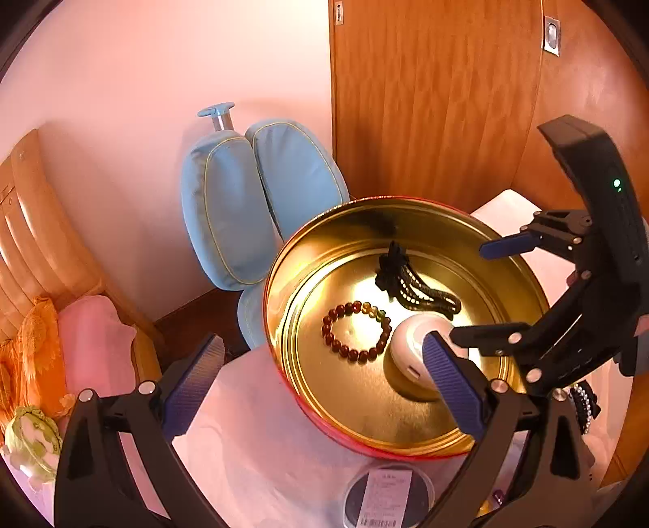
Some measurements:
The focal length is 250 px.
Is distance camera to the point at <315, 114> smaller than 30 cm? Format: JSON
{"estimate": false}

Which one is closer to the lens, the point at <524, 172> or the point at <343, 117>, in this image? Format: JSON
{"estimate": "point at <524, 172>"}

Range to the point at <404, 348>? Give it in cm. Format: JSON
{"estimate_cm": 20.8}

Could you estimate how far the point at <433, 247> is from the camera? Give it in cm. Format: JSON
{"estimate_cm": 31.3}

Identify the one closer to the camera: the point at <411, 305> or the point at <383, 141>. Format: JSON
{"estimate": "point at <411, 305>"}

dist the point at <411, 305> to the point at <343, 117>? Give it in cm. Format: JSON
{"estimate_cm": 87.6}

